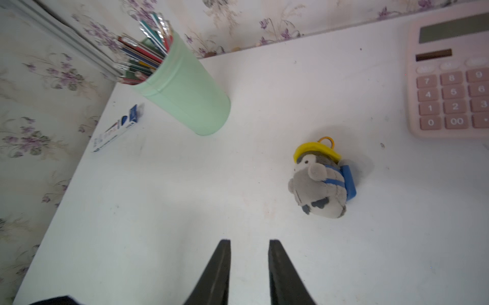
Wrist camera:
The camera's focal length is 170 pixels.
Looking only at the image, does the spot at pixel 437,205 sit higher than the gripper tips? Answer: Yes
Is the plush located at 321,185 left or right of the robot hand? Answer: Right
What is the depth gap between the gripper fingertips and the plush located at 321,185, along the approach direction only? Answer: 8.8 centimetres
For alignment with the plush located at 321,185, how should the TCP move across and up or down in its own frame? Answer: Right by 8.0 centimetres, down by 2.6 centimetres
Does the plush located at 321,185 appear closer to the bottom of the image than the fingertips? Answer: No
